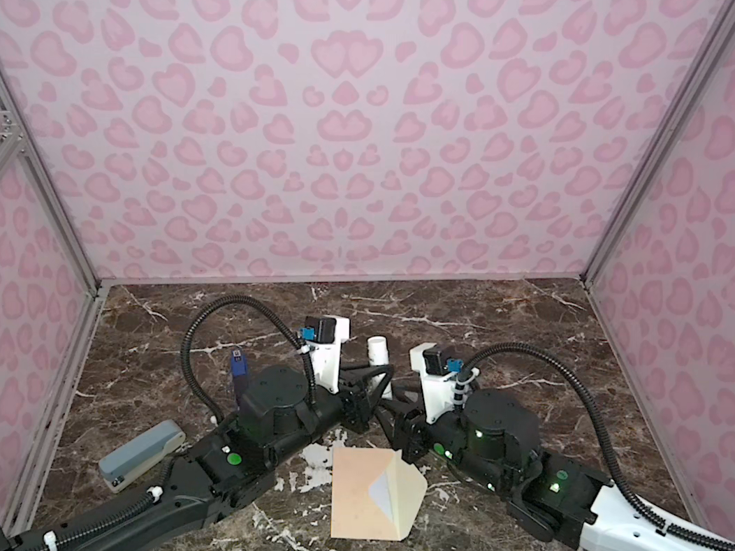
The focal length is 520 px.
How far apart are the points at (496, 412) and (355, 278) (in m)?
0.741
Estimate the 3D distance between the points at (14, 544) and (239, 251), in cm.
85.7
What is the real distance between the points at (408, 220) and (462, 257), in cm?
17.8
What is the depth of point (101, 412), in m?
1.014
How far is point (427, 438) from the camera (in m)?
0.641
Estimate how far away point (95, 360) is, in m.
1.098
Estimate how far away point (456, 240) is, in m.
1.187
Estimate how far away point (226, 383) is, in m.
1.053
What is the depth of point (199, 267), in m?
1.252
